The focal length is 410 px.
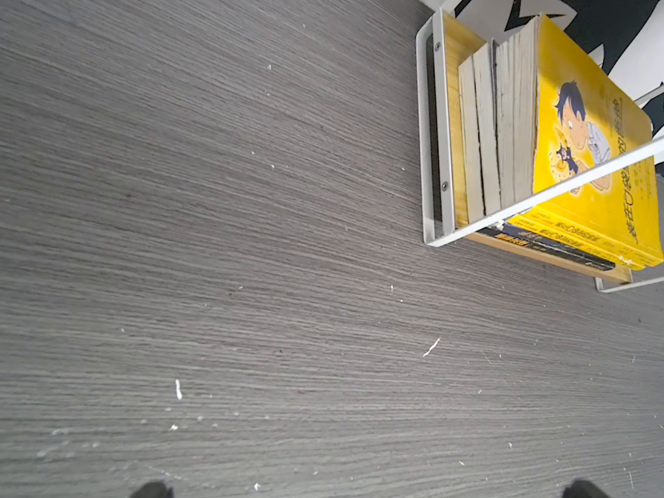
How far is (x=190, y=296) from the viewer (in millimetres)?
237

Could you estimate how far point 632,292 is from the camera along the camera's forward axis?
0.513 metres

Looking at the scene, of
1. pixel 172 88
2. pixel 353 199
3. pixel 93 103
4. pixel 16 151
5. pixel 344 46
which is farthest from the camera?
pixel 344 46

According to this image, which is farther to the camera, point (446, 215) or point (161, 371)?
point (446, 215)

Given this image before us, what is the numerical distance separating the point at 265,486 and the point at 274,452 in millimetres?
17

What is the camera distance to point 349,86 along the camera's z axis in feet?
1.131

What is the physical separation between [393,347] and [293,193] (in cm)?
12.8

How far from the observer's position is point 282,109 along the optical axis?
30.4cm

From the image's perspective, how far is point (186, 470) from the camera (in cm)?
21.1

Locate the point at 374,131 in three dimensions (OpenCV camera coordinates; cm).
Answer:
(3.7, -9.2, 34.5)

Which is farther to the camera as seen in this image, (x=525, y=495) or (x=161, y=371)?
(x=525, y=495)

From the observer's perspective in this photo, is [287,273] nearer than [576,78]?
Yes

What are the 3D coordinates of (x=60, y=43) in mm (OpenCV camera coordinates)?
(-147, -104, 241)

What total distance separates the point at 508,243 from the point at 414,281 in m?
0.091

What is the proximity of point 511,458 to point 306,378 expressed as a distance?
20.6cm

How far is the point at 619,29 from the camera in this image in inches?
19.10

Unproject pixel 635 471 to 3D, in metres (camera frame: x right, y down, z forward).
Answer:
(0.339, 0.232, 0.411)

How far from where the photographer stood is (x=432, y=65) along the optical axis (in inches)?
15.24

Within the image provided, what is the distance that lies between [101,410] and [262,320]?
0.092 meters

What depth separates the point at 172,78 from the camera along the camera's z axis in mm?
268

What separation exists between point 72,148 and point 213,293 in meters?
0.101

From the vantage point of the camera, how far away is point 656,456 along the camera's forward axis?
1.444 ft

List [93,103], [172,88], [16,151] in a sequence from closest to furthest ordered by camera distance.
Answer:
[16,151] < [93,103] < [172,88]
